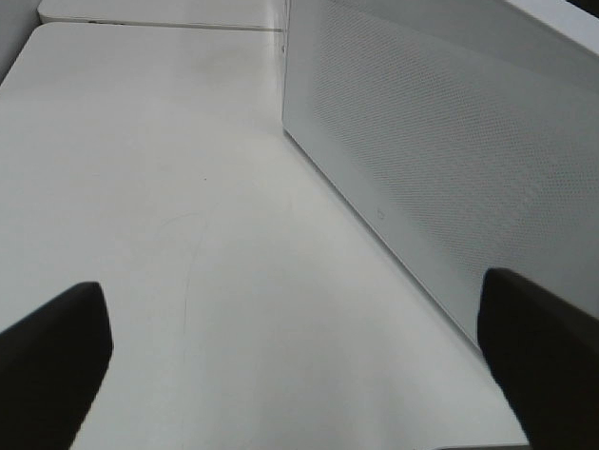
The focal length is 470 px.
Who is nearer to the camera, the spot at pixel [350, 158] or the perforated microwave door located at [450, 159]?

The perforated microwave door located at [450, 159].

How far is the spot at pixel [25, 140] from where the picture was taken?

Roughly 50.9 cm.

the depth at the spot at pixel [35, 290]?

Roughly 40.0 cm.

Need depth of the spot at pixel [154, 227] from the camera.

Roughly 44.9 cm.

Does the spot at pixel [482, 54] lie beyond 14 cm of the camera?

Yes.

